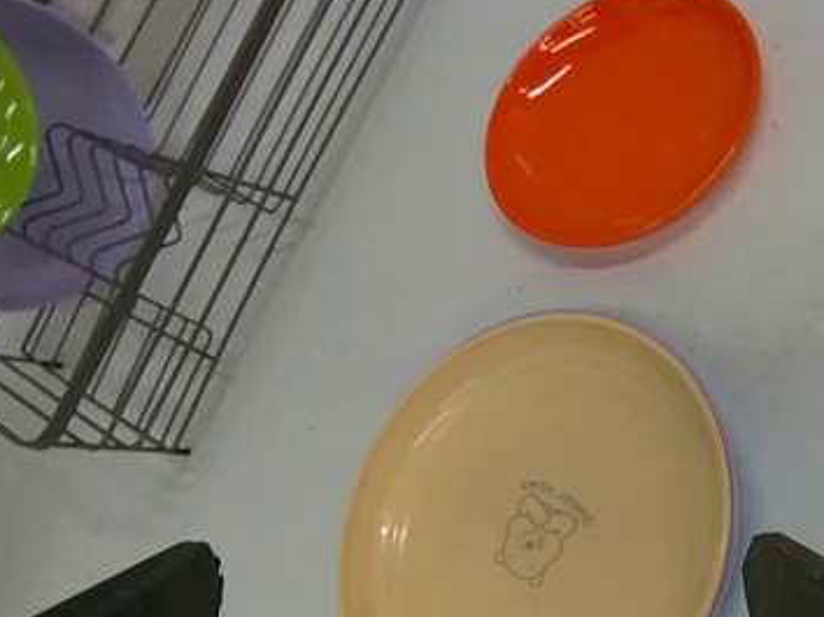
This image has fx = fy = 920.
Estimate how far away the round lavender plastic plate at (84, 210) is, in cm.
59.4
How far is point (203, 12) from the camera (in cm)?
69.9
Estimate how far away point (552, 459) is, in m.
0.419
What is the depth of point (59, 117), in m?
0.600
